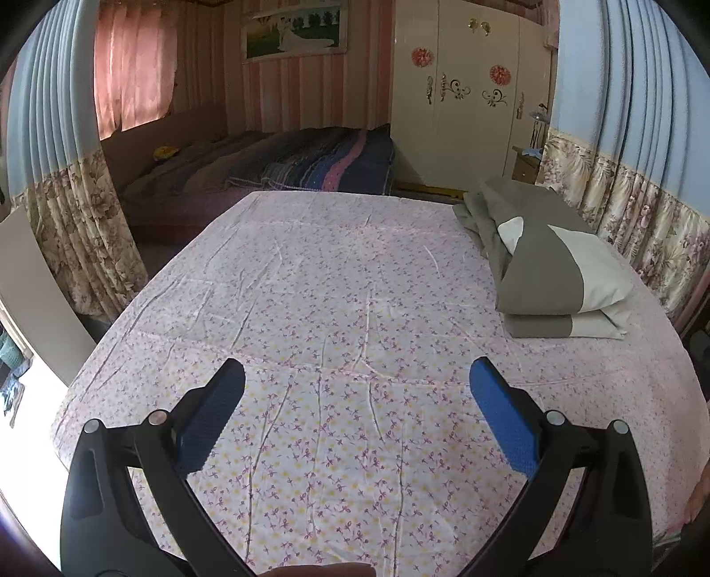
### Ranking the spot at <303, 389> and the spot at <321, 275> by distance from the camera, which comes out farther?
the spot at <321, 275>

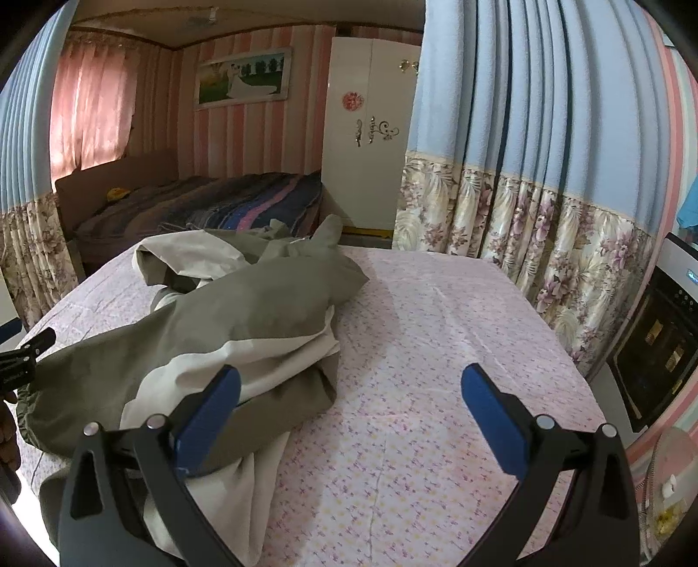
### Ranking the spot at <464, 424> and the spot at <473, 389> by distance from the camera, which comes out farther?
the spot at <464, 424>

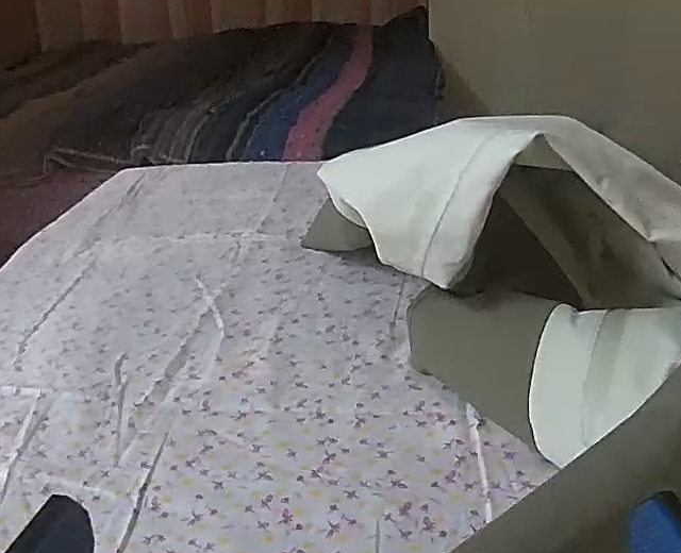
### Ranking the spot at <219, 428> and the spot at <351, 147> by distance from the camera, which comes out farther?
the spot at <351, 147>

